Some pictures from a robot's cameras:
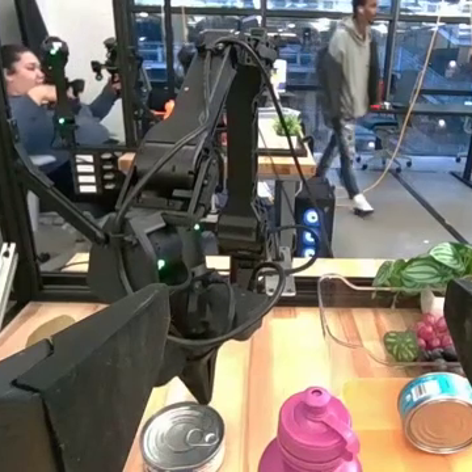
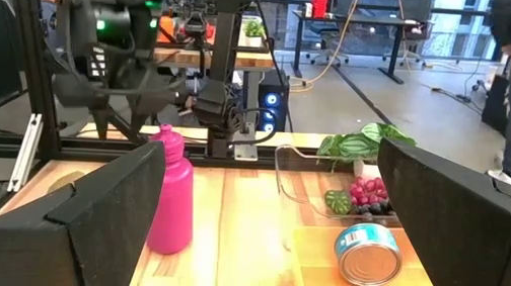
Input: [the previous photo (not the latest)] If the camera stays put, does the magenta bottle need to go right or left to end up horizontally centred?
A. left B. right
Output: A
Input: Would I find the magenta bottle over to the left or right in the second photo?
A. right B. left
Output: B
